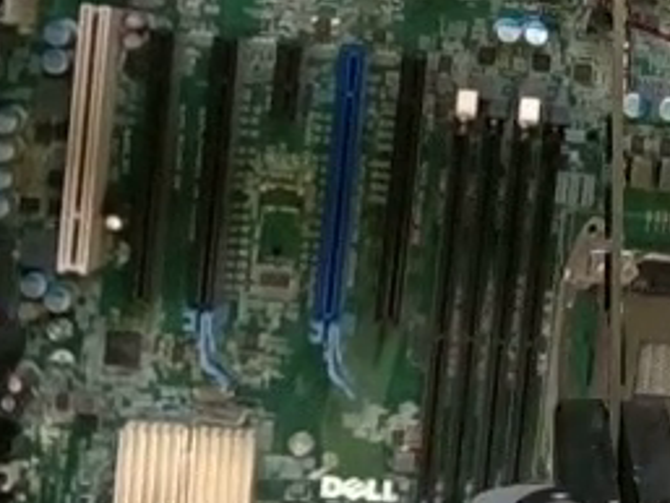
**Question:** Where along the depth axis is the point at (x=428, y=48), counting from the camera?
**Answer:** 34.7 cm.

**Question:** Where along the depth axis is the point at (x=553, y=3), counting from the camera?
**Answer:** 34.0 cm.

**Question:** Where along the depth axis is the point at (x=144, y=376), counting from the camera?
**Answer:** 37.1 cm.

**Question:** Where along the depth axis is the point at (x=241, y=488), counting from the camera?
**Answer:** 37.0 cm.

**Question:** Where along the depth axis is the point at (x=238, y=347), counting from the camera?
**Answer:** 36.7 cm.

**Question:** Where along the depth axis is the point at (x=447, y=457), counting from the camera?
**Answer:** 36.4 cm.

